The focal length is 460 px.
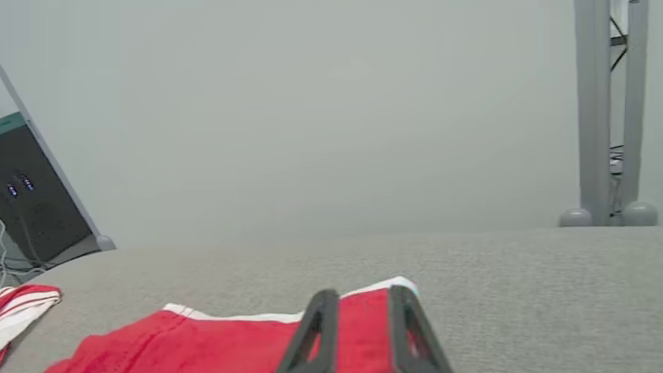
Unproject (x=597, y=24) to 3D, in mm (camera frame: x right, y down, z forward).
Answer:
(282, -171, 501)

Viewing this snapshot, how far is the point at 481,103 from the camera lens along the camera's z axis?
0.581m

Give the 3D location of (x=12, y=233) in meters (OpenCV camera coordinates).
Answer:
(-1.073, 0.161, 1.579)

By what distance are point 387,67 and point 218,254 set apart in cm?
32.9

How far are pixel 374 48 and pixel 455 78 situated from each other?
0.363 feet

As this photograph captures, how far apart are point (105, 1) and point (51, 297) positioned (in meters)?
0.514

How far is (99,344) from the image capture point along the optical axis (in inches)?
8.61

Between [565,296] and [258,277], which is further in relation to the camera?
[258,277]

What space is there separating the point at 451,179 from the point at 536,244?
0.327 m

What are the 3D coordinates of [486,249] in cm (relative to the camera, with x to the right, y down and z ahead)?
(11.1, 4.5, 32.2)

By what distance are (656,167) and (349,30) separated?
410mm

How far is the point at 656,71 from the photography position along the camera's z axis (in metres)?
0.492

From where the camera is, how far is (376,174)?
0.686 metres

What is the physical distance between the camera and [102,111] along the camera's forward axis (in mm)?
881

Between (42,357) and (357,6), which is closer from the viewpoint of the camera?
(42,357)

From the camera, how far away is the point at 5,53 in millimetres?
929

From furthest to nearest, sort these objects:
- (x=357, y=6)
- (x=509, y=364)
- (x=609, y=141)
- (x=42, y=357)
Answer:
1. (x=357, y=6)
2. (x=609, y=141)
3. (x=42, y=357)
4. (x=509, y=364)

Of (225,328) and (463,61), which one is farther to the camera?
(463,61)

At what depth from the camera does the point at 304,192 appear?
758 mm

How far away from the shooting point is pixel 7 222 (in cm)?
156.8

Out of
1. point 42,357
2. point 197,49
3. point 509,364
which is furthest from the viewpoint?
point 197,49

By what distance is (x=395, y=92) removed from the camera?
62.5cm

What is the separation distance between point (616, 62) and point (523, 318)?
15.79 inches
